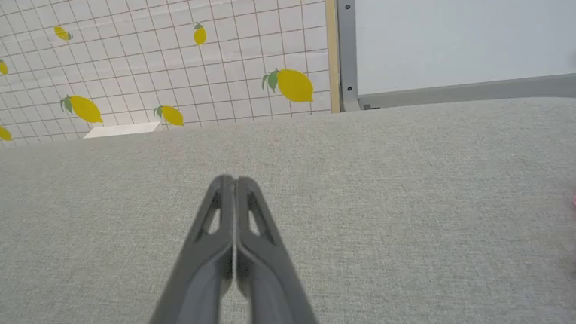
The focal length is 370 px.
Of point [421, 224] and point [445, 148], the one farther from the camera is point [445, 148].
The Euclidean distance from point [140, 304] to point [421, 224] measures 18 centimeters.
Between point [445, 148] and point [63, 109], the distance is 92 centimeters.
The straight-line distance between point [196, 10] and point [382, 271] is 68 centimeters.
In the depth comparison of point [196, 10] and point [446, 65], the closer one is point [196, 10].
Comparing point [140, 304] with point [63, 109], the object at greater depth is point [63, 109].
